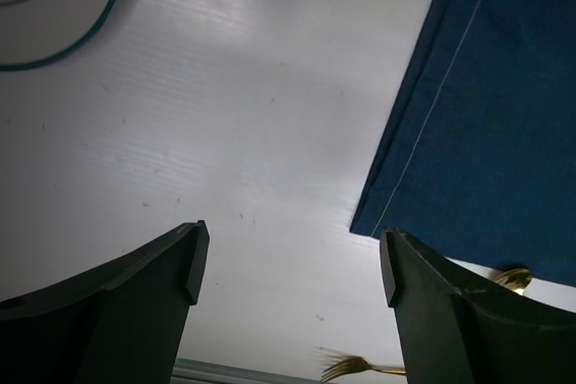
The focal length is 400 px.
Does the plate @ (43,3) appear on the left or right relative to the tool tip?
Left.
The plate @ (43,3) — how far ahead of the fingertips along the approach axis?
About 16.7 centimeters.
